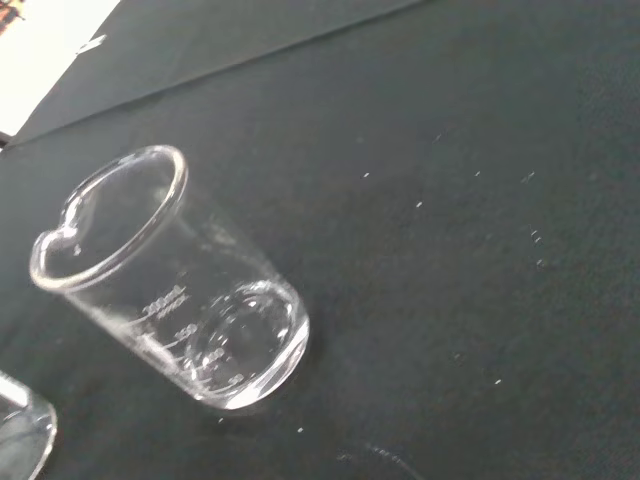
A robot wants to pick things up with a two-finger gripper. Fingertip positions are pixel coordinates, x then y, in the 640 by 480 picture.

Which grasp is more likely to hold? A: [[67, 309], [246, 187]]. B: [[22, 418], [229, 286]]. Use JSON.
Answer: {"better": "A", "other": "slips"}

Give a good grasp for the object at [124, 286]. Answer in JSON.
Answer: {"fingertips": [[64, 336], [231, 177]]}

